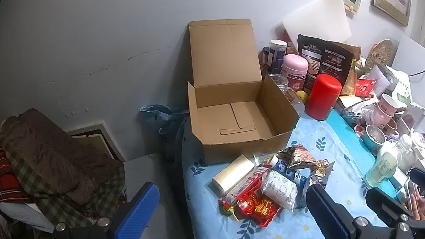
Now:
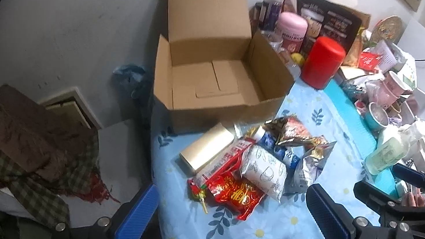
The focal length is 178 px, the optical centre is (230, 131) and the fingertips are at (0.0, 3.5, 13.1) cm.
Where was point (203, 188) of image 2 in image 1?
[233, 204]
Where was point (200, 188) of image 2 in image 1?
[230, 204]
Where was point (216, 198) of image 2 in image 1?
[243, 211]
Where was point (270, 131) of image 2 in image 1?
[282, 158]
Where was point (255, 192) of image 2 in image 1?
[273, 206]
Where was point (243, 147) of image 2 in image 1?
[262, 172]
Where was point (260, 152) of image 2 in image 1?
[275, 175]
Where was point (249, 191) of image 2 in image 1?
[268, 205]
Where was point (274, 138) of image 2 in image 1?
[286, 164]
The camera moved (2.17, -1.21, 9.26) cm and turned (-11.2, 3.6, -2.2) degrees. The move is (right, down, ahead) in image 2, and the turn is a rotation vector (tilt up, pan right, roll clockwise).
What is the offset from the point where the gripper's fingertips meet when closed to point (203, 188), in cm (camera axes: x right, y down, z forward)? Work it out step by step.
In image 1: (233, 204)
Lens distortion: too large to triangulate
Estimated depth ~ 27.2 cm
Right of the camera ~ -4.3 cm
Down from the camera ~ 9.1 cm
Offset = (right, down, depth) - fingertips = (-4.3, 9.1, 27.2) - (0.0, 3.5, 13.1) = (-4.3, 5.6, 14.1) cm
Would closing now pinch that exact spot? no
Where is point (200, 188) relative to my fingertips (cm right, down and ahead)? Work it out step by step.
In image 1: (230, 204)
Lens distortion: too large to triangulate
Estimated depth ~ 27.2 cm
Right of the camera ~ -4.9 cm
Down from the camera ~ 9.2 cm
Offset = (right, down, depth) - fingertips = (-4.9, 9.2, 27.2) - (0.0, 3.5, 13.1) = (-4.9, 5.7, 14.1) cm
Would closing now pinch that exact spot? no
